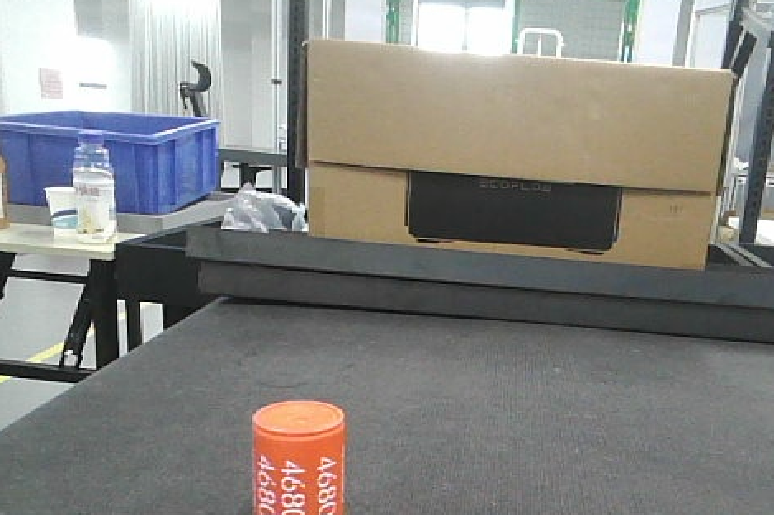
<question>Please check if the cardboard box's width goes beyond 10 centimetres.</question>
<answer>Yep</answer>
<question>Of the two, the blue crate and the cardboard box, which one is farther back? Answer in a sentence.</question>
<answer>My answer is the blue crate.</answer>
<question>need distance the cardboard box to the blue crate
Answer in a sentence.</question>
<answer>That's roughly 87.8 centimetres.</answer>
